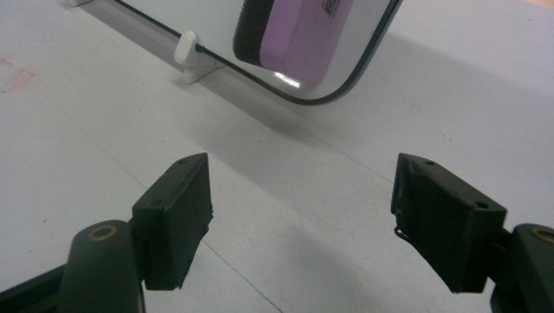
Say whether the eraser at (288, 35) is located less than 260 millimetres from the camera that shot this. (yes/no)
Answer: Yes
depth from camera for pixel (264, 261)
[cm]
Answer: Approximately 13.9 centimetres.
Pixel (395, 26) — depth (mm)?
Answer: It's roughly 267 millimetres from the lens.
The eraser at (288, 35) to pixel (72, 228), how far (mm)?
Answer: Looks like 144 millimetres.
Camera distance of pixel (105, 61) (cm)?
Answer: Looks like 22.5 centimetres.
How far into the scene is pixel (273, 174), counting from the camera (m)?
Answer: I'd estimate 0.168 metres.
